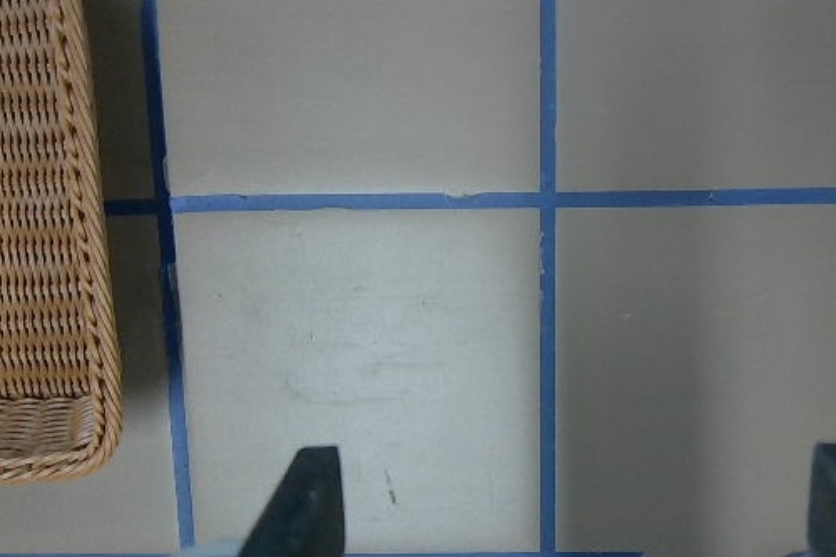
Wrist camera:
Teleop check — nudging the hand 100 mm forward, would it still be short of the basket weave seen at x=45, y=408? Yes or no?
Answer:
Yes.
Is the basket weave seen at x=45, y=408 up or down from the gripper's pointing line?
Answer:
Down.
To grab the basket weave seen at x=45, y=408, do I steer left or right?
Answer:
Left.
